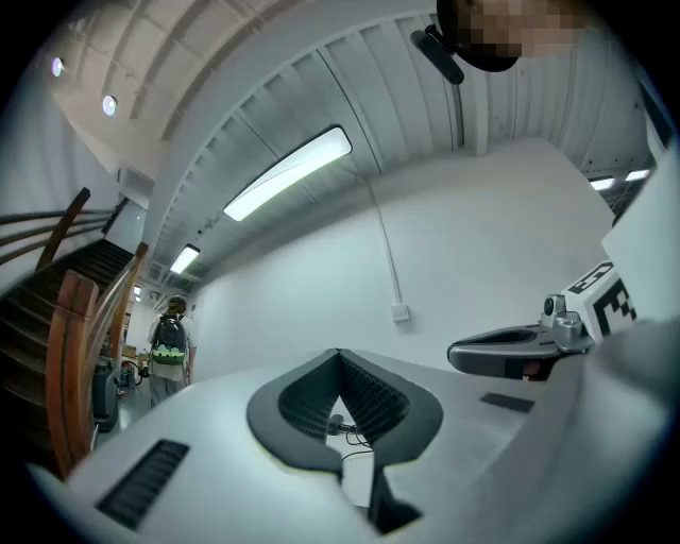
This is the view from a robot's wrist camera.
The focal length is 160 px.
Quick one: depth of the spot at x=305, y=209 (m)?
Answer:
1.7 metres
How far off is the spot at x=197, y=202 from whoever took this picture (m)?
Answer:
1.3 metres
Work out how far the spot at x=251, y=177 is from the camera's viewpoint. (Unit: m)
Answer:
1.3 metres
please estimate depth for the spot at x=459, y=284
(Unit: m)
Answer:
0.7 metres
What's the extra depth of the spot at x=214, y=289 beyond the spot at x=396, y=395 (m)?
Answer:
2.0 metres
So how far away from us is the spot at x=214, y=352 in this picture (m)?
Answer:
1.6 metres
